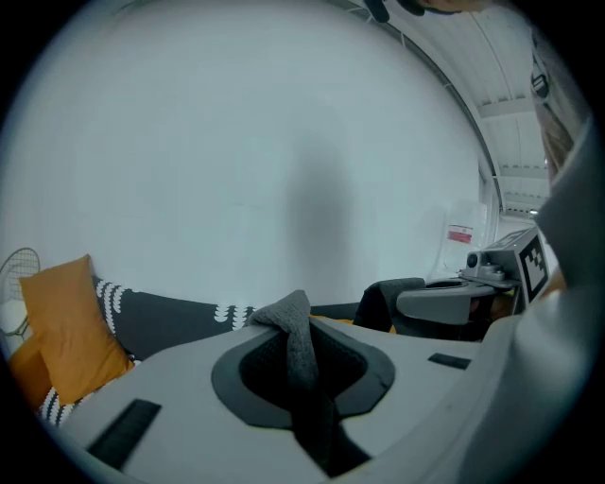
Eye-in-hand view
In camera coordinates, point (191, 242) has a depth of 405 millimetres.
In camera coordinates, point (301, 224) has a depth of 496 millimetres.
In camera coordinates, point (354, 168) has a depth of 510 millimetres.
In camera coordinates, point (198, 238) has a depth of 410 millimetres.
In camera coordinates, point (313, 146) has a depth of 451 millimetres.
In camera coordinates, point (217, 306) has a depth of 457 millimetres.
